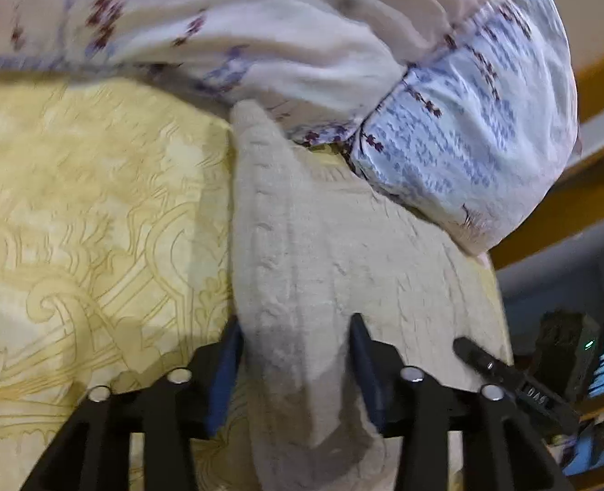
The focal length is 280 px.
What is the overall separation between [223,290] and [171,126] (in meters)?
0.105

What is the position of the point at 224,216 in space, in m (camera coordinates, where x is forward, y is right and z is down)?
(0.154, -0.043, -0.016)

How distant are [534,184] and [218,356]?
43.5cm

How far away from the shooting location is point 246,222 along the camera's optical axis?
13.1 centimetres

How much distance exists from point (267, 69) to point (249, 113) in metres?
0.032

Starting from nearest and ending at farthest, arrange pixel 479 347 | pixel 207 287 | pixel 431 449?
pixel 431 449, pixel 207 287, pixel 479 347

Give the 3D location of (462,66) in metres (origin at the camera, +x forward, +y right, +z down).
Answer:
(0.197, 0.154, -0.173)

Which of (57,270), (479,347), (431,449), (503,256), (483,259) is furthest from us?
(503,256)

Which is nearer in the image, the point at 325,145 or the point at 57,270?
the point at 57,270

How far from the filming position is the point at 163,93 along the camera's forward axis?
0.151m

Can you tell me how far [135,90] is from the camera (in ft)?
0.443

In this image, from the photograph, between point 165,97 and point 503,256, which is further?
point 503,256

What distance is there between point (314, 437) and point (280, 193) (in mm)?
113

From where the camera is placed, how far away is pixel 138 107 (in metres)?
0.135

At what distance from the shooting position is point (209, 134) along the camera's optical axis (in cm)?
16.9

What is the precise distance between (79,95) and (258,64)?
0.379 feet

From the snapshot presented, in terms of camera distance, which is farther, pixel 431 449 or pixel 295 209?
pixel 295 209

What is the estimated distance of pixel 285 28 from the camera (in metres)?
0.134

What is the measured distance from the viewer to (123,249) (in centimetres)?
11.0

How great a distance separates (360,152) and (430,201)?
10.3 cm

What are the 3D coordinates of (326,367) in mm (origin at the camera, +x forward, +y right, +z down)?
(109, 10, 51)

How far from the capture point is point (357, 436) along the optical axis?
103 millimetres

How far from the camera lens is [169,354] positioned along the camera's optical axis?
4.24 inches
